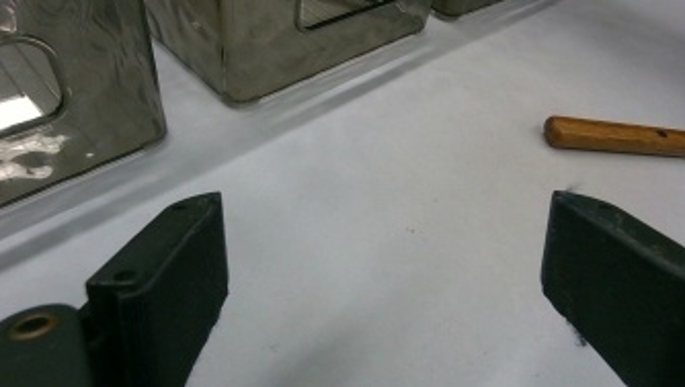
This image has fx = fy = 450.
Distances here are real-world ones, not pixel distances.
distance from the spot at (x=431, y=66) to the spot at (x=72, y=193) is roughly 195 mm
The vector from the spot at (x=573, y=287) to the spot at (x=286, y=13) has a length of 159 mm.
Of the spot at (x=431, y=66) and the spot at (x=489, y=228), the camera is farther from the spot at (x=431, y=66).
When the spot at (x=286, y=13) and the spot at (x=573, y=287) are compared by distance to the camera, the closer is the spot at (x=573, y=287).
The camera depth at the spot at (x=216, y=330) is 142 mm.
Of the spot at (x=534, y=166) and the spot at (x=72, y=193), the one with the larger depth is the spot at (x=534, y=166).
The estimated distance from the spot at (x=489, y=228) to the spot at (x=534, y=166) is 51 mm.
